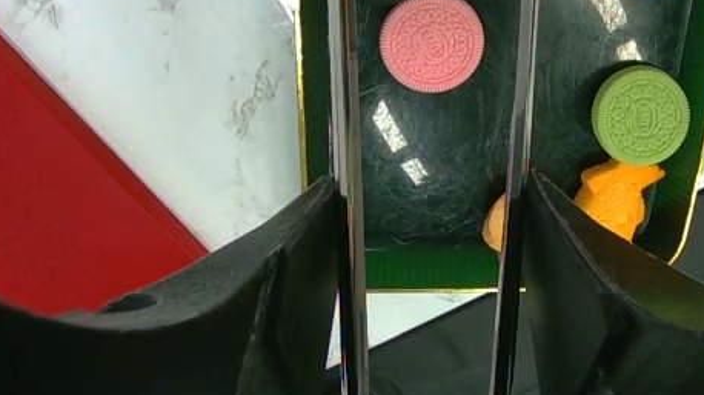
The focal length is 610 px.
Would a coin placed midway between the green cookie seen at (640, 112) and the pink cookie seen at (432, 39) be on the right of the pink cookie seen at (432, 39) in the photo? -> yes
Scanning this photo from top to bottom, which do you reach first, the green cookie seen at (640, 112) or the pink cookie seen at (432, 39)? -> the pink cookie
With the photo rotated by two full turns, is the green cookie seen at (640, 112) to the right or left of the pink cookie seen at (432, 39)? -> right
